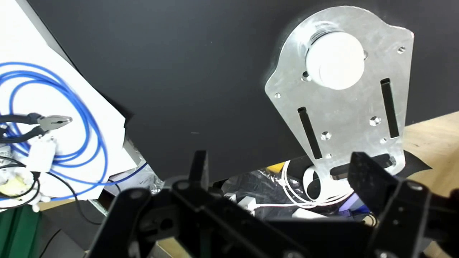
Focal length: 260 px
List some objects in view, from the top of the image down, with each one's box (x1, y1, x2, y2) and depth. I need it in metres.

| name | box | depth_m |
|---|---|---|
| white paper sheet | [0, 0, 136, 200] | 0.402 |
| silver metal plate | [265, 6, 414, 176] | 0.385 |
| white bottle | [306, 22, 365, 90] | 0.266 |
| blue cable | [0, 62, 147, 195] | 0.512 |
| black pliers | [0, 113, 72, 144] | 0.471 |
| white power adapter | [26, 136, 57, 173] | 0.492 |
| white power adapter | [237, 196, 258, 216] | 0.766 |

